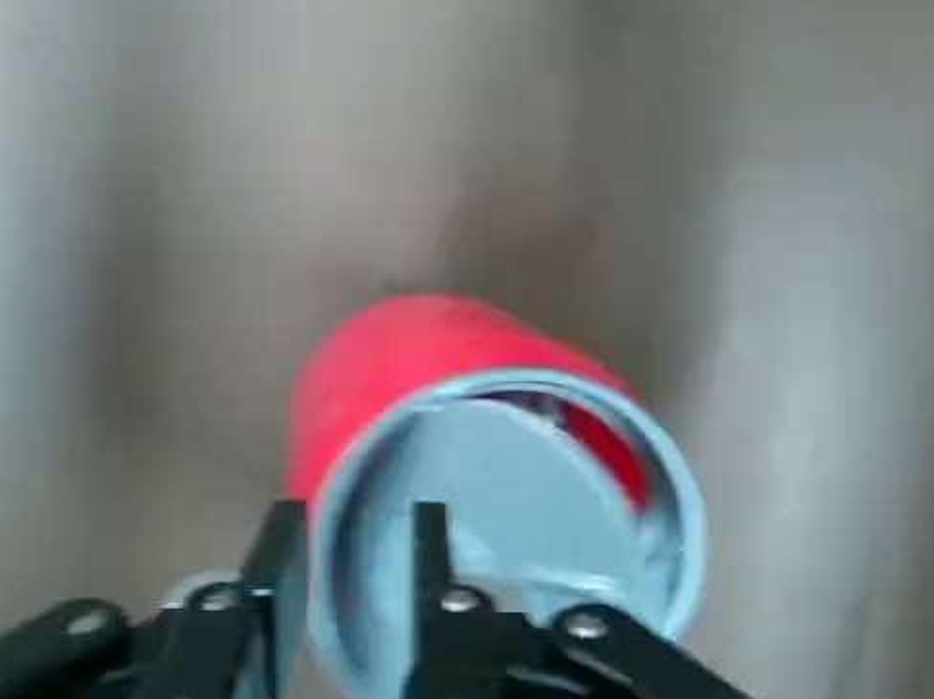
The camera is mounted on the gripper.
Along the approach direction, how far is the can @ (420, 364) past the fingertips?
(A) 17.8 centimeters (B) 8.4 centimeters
A
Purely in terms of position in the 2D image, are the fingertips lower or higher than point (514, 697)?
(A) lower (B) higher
B
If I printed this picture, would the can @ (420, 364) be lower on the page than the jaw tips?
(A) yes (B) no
B
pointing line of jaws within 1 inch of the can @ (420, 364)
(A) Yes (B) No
A
